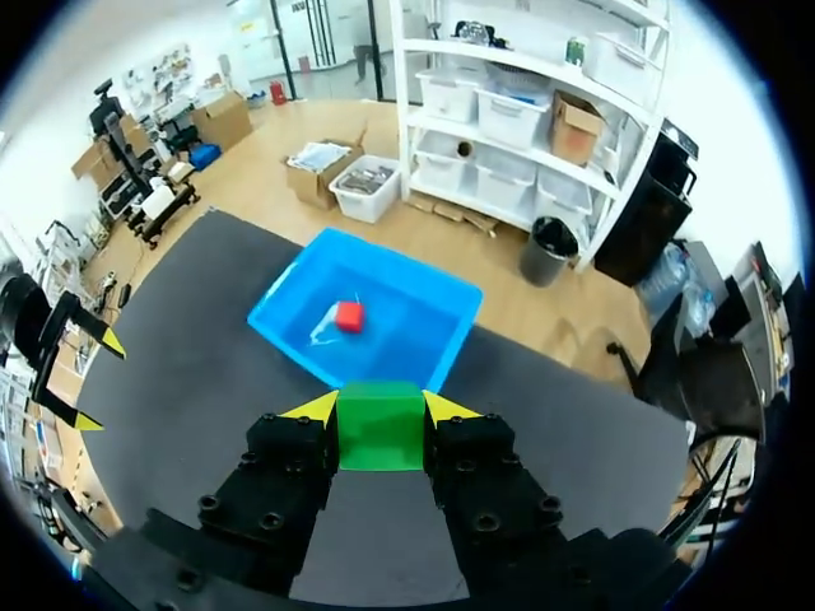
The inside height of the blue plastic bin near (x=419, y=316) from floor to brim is 69 millimetres.
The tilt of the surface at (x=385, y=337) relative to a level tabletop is 1 degree.
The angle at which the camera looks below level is 61 degrees.
